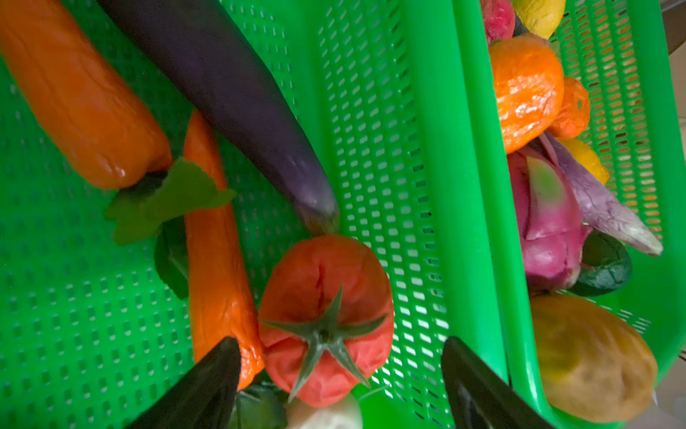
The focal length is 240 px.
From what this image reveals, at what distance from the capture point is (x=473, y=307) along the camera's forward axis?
0.110m

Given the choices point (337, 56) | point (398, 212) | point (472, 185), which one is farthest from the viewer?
point (337, 56)

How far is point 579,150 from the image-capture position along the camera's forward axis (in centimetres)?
20.7

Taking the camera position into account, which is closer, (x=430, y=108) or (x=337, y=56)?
(x=430, y=108)

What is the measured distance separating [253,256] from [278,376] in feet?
0.216

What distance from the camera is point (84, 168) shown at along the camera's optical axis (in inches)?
4.06

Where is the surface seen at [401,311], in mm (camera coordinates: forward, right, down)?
(142, 35, 53)

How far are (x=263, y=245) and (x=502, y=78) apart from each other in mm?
165

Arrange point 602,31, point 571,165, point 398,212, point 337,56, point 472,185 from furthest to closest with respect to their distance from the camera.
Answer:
point 602,31, point 571,165, point 337,56, point 398,212, point 472,185

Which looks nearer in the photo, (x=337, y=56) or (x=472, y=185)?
(x=472, y=185)

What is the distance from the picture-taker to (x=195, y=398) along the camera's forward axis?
0.067 meters

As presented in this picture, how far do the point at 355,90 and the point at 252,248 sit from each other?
0.112m

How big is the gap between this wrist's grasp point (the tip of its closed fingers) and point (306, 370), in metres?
0.021

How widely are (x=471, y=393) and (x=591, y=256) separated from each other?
0.253 m

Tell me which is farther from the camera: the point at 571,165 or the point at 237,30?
the point at 571,165

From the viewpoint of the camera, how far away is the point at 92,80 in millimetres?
101

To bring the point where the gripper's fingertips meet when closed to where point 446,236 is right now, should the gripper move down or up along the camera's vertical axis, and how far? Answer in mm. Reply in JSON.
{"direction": "up", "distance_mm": 41}

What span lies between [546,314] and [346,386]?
0.121m

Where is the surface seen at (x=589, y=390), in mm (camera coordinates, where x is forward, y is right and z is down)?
(122, 126, 84)

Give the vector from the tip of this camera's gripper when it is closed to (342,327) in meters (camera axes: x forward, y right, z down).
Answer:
(0.013, 0.001, -0.004)

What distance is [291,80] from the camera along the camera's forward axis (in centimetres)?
17.1

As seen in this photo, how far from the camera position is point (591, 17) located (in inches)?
9.78

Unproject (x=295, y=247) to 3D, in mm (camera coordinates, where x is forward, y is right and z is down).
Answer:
(127, -25, 16)

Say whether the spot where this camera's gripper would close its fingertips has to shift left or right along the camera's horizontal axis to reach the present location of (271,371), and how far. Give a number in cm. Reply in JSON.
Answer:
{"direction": "left", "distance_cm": 3.3}

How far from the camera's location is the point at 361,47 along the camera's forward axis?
13.8cm

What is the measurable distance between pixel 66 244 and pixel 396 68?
0.600 ft

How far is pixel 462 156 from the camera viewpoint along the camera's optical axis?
0.108 meters
